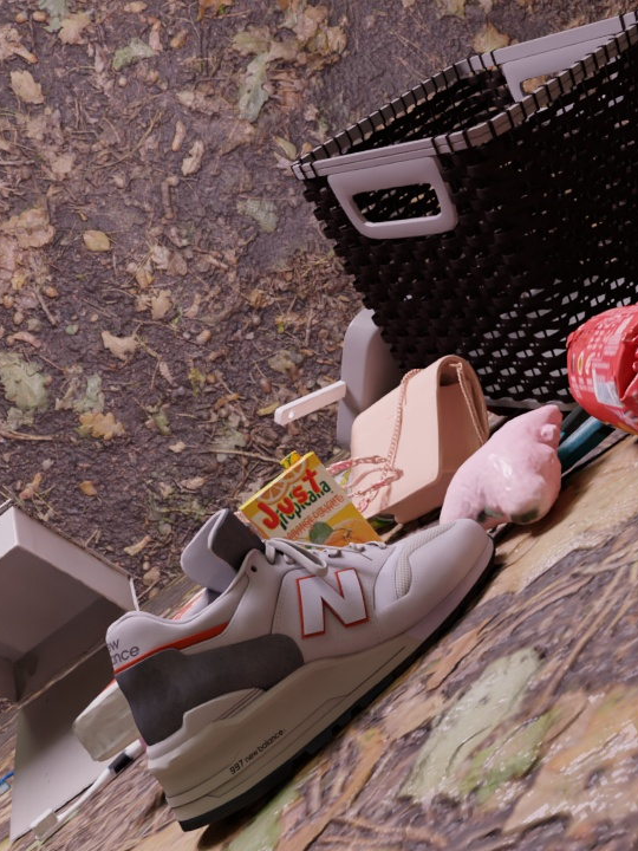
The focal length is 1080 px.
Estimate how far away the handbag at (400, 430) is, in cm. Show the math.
Opposite edges: (348, 499), (482, 389)
Real size ≈ 14.6 cm
Apparent size = √((482 − 348)² + (499 − 389)²) = 173 px
Distance = focal length × real size / apparent size = 1080 × 14.6 / 173 = 91.1 cm
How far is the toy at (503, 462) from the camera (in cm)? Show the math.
Opposite edges: (528, 412), (527, 524)
Real size ≈ 7.0 cm
Apparent size = √((528 − 527)² + (524 − 412)²) = 112 px
Distance = focal length × real size / apparent size = 1080 × 7.0 / 112 = 67.5 cm
